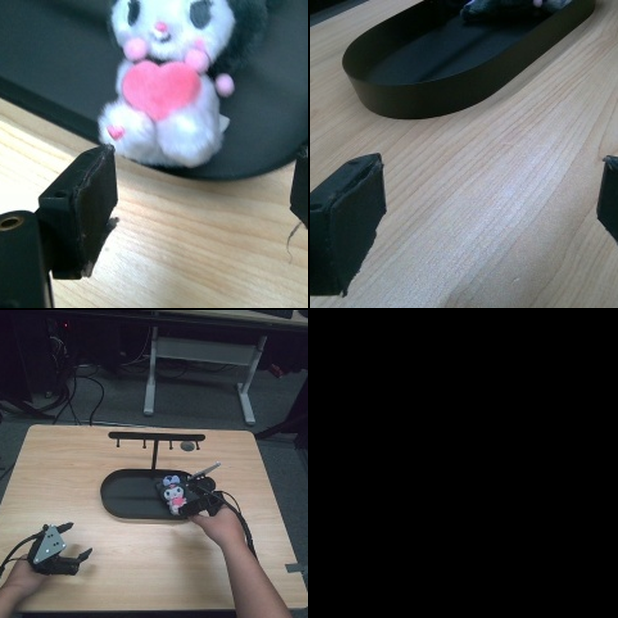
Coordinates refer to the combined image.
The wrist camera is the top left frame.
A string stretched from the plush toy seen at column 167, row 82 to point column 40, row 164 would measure 10 cm.
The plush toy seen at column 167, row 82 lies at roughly 12 cm from the camera.
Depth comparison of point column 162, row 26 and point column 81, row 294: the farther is point column 81, row 294.
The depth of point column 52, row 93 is 17 cm.
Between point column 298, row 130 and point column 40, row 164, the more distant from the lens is point column 40, row 164.
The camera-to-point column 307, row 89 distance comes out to 15 cm.
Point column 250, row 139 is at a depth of 15 cm.
